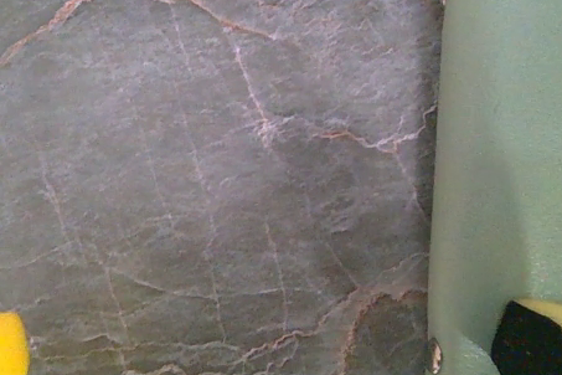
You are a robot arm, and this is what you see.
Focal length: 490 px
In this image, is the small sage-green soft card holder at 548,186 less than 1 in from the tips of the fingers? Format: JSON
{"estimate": false}

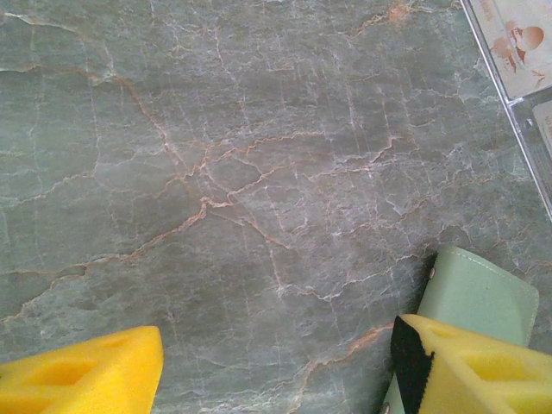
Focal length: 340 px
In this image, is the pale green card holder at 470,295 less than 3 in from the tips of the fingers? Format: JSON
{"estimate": false}

